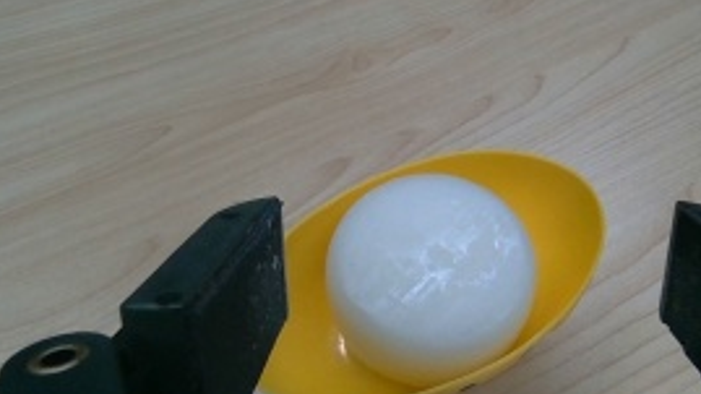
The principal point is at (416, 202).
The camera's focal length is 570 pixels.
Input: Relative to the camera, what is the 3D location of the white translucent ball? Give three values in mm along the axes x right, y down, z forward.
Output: (3, 15, 168)
